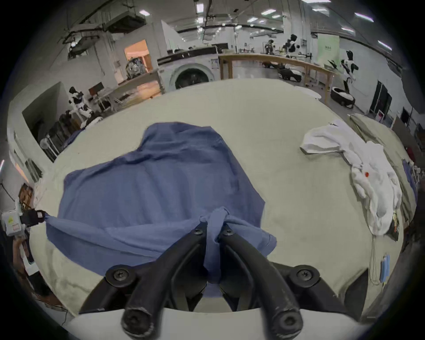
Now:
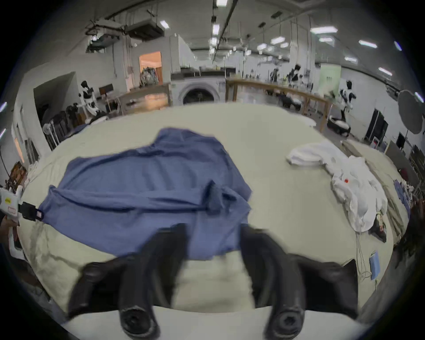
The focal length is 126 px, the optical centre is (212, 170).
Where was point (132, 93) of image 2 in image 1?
[121, 87]
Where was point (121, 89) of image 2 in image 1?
[111, 85]
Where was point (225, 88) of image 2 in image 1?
[219, 65]
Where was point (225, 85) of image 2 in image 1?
[218, 62]
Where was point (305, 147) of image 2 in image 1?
[319, 130]
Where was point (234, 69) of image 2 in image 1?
[226, 44]
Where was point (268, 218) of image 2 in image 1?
[281, 232]
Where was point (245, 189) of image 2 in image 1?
[255, 200]
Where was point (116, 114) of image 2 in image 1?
[110, 110]
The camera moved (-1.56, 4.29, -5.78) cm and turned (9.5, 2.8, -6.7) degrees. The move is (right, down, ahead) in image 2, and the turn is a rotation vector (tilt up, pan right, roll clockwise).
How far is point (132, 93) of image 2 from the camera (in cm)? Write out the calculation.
Same point in image 1: (121, 87)
Lens distortion: too large to triangulate
Depth ≈ 114.0 cm
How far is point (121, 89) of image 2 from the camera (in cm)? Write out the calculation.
Same point in image 1: (111, 85)
Lens distortion: too large to triangulate
Depth ≈ 392.6 cm
